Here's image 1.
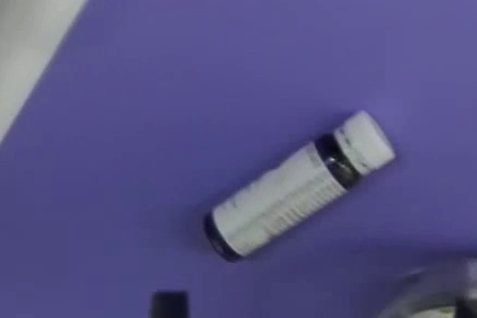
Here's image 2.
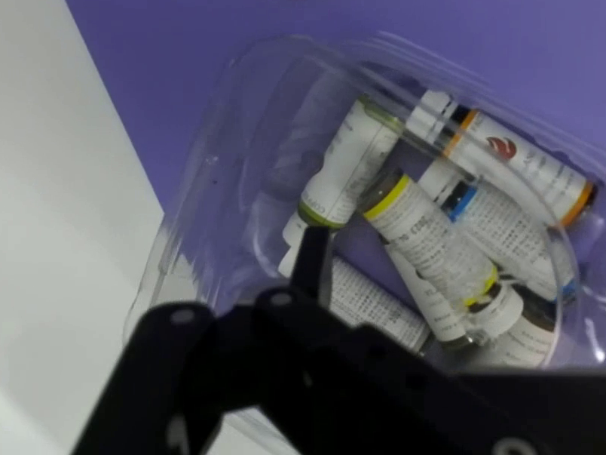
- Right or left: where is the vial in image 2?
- Right
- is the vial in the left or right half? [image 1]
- Right
